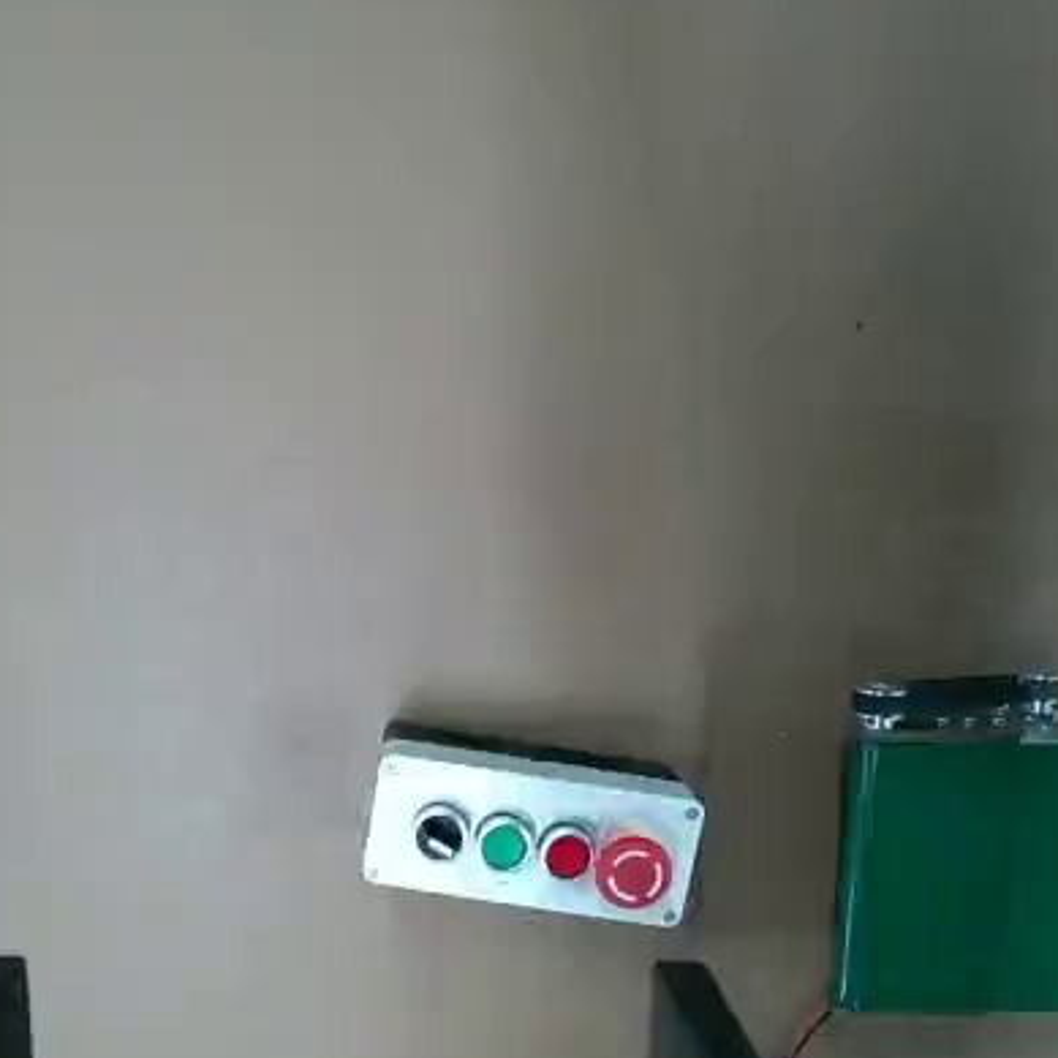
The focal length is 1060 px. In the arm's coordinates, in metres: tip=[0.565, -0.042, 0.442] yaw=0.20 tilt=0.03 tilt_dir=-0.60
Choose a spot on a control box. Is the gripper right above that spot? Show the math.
Control box: at (534, 844)
Where the gripper would land: (389, 611)
Gap right in the image ≈ 0.075 m
Gap up in the image ≈ -0.113 m
Image right, in the arm's axes = (cos(yaw), sin(yaw)) = (cos(0.20), sin(0.20)) = (0.980, 0.199)
Image up, in the arm's axes = (-sin(yaw), cos(yaw)) = (-0.199, 0.980)
Move = gap right × image right + gap up × image up = 0.075 × (0.980, 0.199) + (-0.113) × (-0.199, 0.980) = (0.096, -0.096) m
Goal = tip + move = (0.565, -0.042) + (0.096, -0.096) = (0.661, -0.138) m
Distance to move = √(0.096² + (-0.096)²) = 0.136 m
Lined up (within 0.02 m)? 0.136 ≥ 0.02, so no
